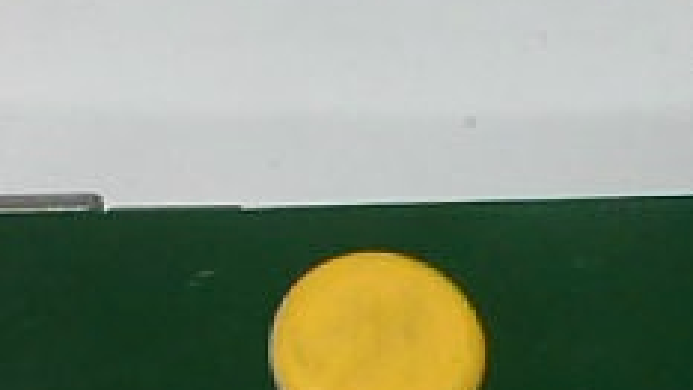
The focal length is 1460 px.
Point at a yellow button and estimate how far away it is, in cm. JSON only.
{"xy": [376, 349], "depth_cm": 26.9}
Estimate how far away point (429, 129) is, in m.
0.449
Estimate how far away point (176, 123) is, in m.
0.440
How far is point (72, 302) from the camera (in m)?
0.335
